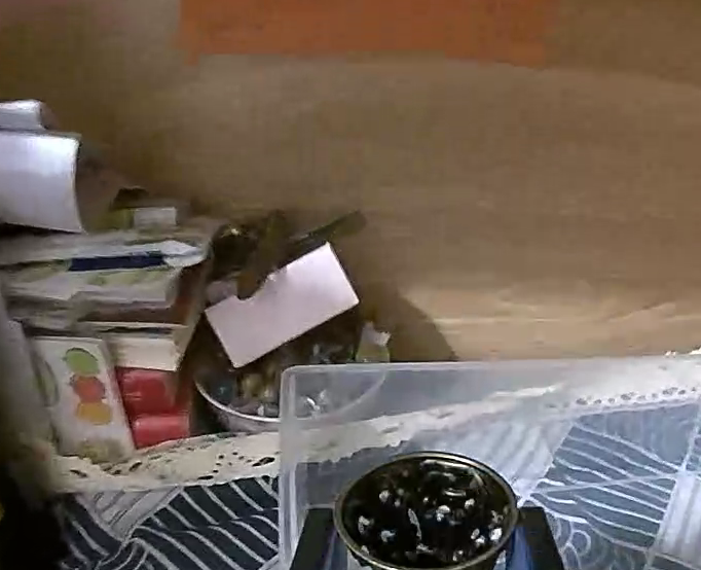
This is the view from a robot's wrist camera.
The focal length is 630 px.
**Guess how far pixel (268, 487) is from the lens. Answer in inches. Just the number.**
11.6

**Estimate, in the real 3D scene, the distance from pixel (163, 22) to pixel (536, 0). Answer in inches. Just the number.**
7.9

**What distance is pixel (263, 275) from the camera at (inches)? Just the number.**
11.8

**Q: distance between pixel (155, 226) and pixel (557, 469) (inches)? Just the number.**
9.6

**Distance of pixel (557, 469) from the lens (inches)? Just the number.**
12.4

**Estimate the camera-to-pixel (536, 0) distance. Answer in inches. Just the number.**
12.5

